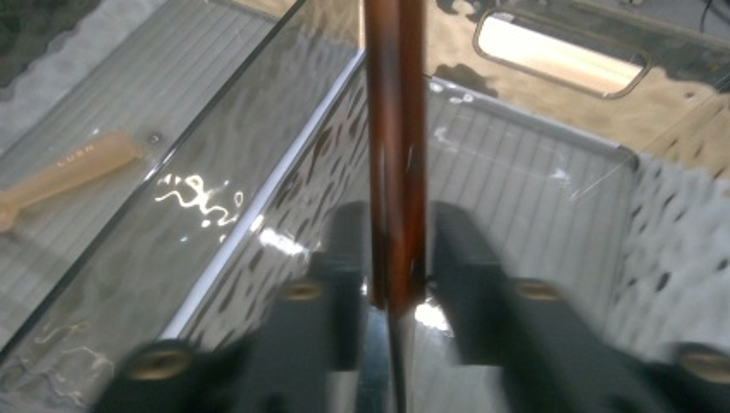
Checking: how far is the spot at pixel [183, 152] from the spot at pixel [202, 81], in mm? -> 126 mm
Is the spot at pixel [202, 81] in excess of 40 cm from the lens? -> no
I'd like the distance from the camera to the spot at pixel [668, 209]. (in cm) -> 17.5 cm
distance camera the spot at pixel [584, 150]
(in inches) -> 8.8 in
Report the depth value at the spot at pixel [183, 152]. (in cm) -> 13.9 cm
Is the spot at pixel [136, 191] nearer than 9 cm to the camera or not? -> no
